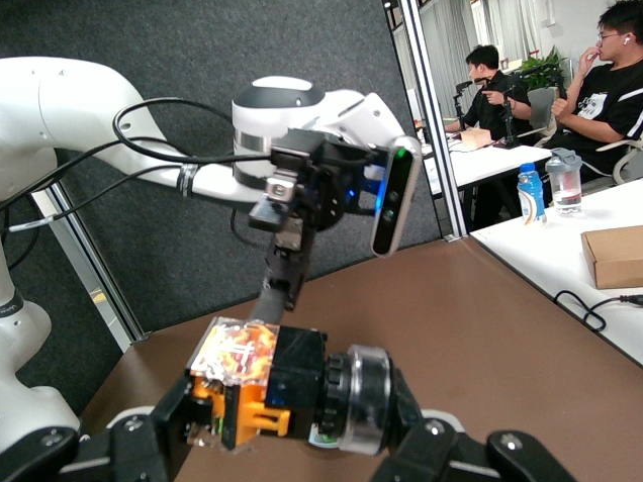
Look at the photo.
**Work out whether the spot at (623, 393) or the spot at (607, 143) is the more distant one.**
the spot at (607, 143)

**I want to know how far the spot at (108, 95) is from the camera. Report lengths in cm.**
41.2 centimeters

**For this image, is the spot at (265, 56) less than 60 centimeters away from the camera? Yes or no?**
no

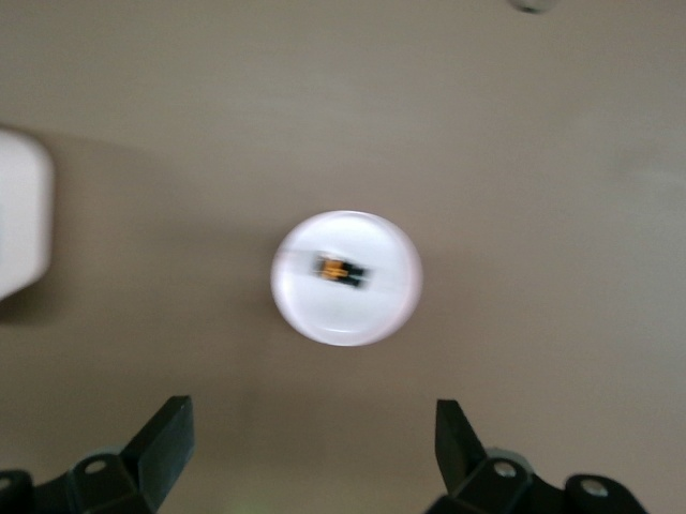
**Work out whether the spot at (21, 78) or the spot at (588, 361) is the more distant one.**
the spot at (588, 361)

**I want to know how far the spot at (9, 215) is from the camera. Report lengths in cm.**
43.3 centimeters

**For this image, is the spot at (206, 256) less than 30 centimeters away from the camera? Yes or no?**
no

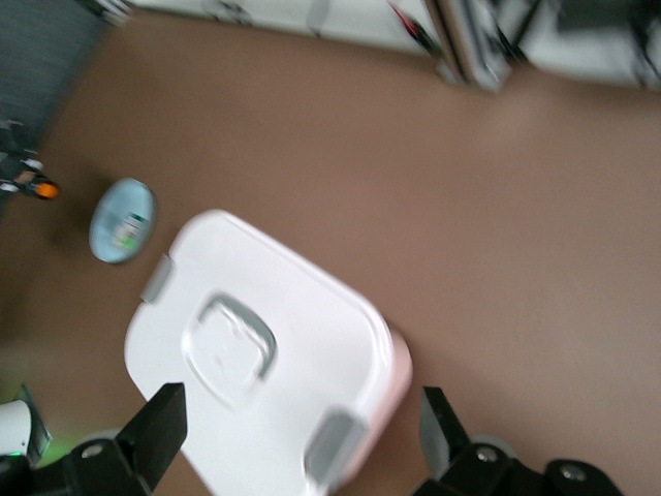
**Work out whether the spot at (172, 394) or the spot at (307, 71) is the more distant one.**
the spot at (307, 71)

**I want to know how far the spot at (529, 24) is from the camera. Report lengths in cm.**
49.3 centimeters

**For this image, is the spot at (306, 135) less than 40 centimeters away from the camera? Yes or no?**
no

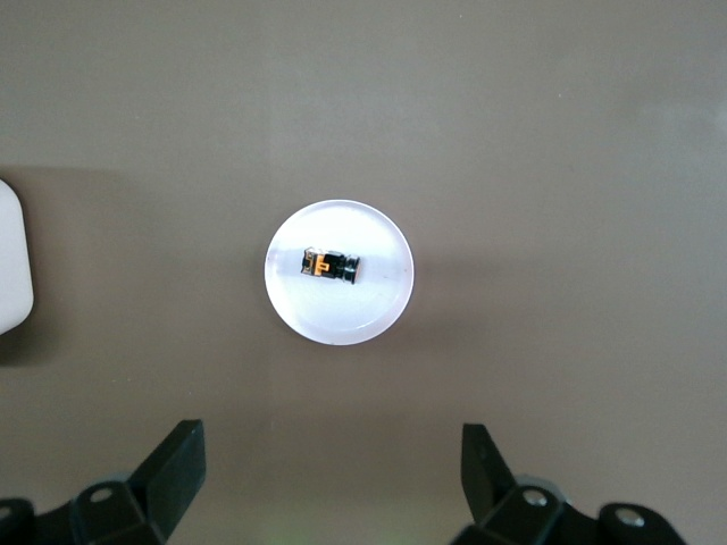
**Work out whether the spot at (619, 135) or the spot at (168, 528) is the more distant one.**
the spot at (619, 135)

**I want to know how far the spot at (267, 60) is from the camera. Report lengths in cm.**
51.4 centimeters

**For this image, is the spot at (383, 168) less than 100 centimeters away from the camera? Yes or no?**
yes

